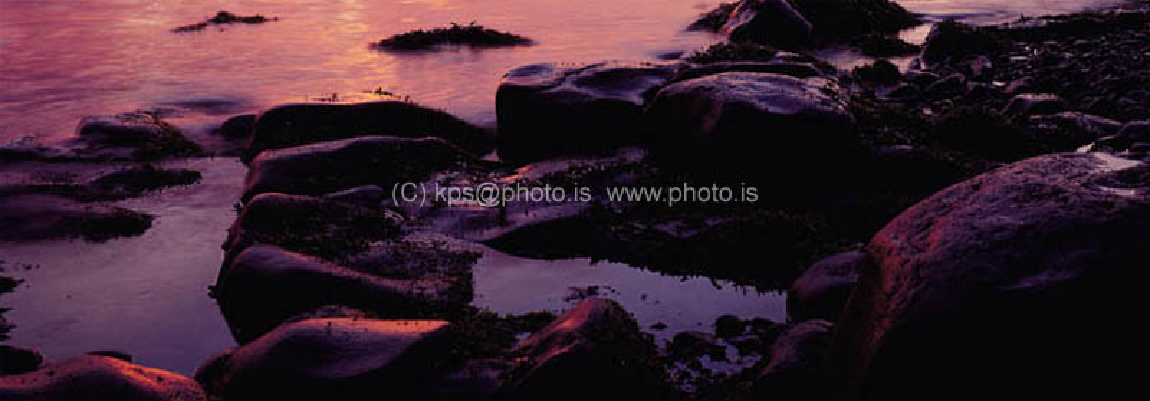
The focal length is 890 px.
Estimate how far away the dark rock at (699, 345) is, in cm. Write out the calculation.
Edge pixels: (665, 346), (725, 347)
Physical size ≈ 36.1 cm
Size in the image = √((725 - 665)² + (347 - 346)²) = 60 px
Distance = focal length × physical size / size in the image = 890 × 36.1 / 60 = 535.5 cm
